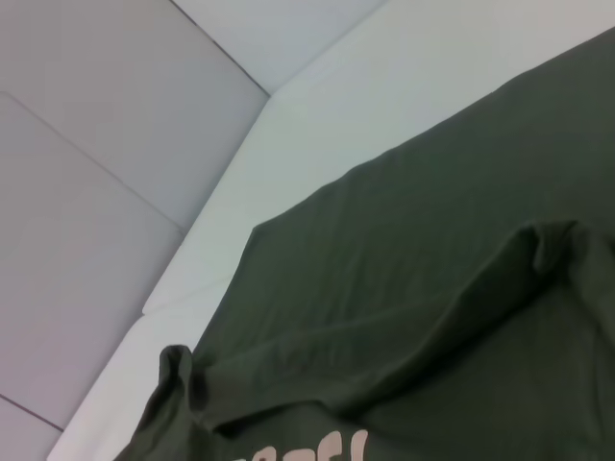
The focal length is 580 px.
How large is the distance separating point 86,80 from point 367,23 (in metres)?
0.504

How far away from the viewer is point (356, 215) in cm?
57.2

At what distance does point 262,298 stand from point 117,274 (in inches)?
17.66

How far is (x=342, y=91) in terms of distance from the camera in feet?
2.939

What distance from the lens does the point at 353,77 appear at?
0.905 meters

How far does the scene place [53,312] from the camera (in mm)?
894

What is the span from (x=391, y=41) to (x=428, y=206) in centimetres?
47.2

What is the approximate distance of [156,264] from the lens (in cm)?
102.3

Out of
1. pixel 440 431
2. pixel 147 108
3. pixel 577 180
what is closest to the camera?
pixel 440 431

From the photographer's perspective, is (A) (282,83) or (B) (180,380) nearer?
(B) (180,380)

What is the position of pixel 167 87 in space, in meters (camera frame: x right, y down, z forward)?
(-0.281, -0.279, 1.131)

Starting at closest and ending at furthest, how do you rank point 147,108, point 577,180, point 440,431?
point 440,431
point 577,180
point 147,108

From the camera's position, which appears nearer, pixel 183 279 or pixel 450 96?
pixel 450 96

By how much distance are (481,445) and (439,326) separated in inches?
2.48

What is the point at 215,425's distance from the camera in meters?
0.492

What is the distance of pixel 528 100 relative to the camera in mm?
465

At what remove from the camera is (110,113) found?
41.01 inches

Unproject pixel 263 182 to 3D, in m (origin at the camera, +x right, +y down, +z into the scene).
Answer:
(-0.077, -0.077, 0.906)

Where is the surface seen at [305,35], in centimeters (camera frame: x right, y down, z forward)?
(-1.6, -38.3, 113.4)

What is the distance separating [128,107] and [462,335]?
0.902m

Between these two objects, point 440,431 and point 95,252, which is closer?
point 440,431

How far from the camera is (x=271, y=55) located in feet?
3.940

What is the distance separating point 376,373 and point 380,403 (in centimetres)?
2.0
